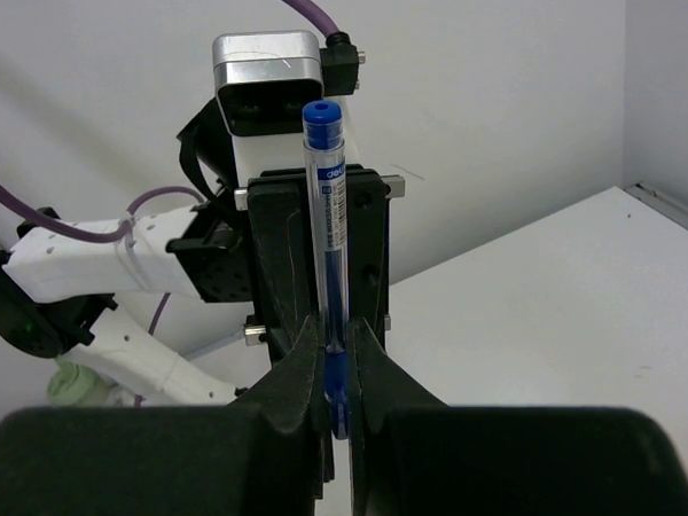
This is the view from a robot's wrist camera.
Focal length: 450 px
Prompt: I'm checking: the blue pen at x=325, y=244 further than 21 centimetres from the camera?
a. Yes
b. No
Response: b

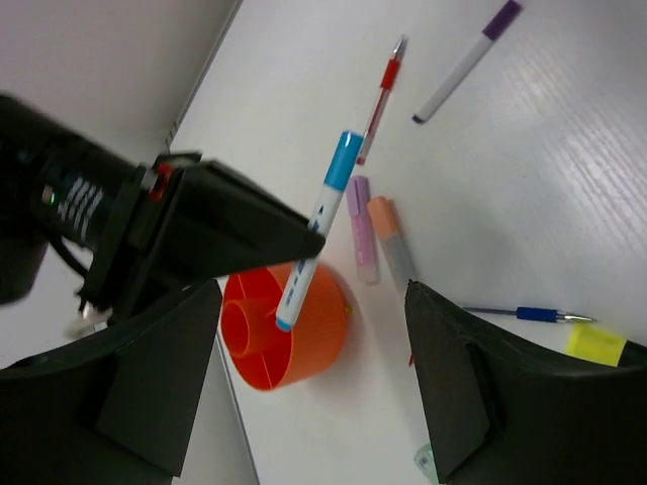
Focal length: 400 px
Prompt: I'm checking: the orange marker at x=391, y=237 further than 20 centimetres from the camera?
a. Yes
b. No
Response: a

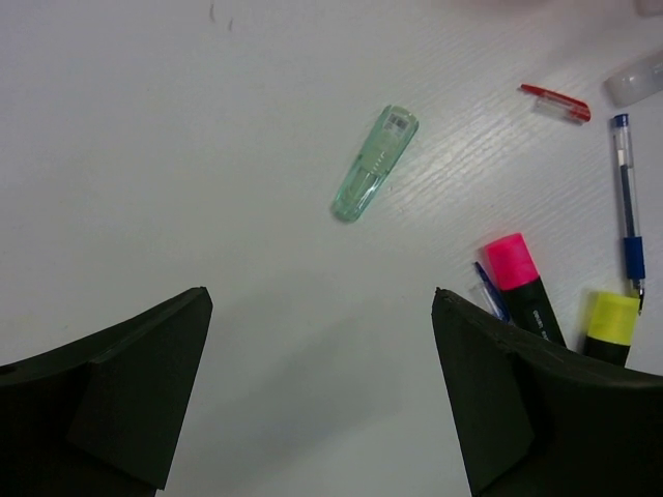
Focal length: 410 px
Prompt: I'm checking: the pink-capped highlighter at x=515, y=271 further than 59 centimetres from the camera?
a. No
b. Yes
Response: a

